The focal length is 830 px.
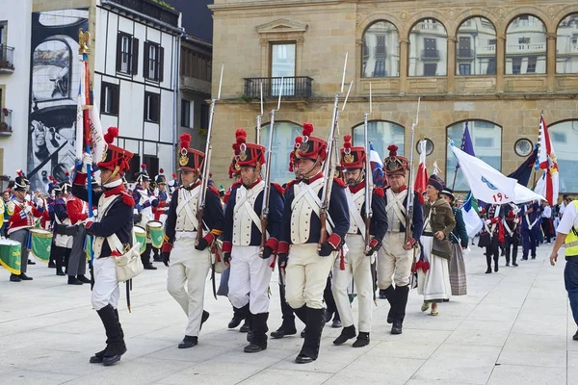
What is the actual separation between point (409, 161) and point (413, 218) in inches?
38.2

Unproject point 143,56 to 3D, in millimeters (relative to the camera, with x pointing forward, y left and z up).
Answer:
(36312, 6417, 5994)

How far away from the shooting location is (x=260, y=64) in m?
36.7

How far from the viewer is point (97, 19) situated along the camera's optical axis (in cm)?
3375

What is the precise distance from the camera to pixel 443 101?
1356 inches

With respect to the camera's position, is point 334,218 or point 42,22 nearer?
point 334,218

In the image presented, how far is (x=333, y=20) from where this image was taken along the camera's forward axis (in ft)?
116

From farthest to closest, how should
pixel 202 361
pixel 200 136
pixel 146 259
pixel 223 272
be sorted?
pixel 200 136 → pixel 146 259 → pixel 223 272 → pixel 202 361

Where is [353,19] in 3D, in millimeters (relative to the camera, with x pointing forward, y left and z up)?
(35219, -2732, 7374)

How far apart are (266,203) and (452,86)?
27328 mm

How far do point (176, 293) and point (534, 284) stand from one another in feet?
29.5

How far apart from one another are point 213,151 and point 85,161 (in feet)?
97.0

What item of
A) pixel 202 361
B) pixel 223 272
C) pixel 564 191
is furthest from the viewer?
pixel 564 191

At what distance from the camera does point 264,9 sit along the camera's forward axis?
120ft

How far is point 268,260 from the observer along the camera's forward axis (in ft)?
27.9

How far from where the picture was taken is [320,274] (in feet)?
26.0

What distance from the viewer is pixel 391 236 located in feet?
32.2

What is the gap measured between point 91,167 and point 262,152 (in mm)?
1796

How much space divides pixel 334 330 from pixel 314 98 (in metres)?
26.6

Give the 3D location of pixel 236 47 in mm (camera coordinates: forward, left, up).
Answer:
(37094, 2358, 6512)

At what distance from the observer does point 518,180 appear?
803 inches

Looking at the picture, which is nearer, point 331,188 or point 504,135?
point 331,188

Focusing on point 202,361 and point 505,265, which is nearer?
point 202,361
